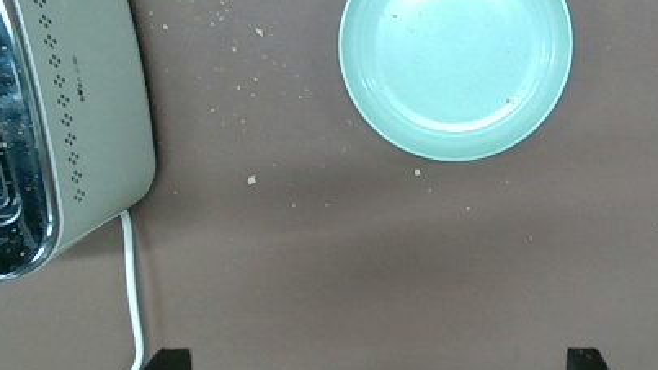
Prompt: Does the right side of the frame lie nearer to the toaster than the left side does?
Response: No

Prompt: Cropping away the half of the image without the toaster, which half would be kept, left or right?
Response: Left

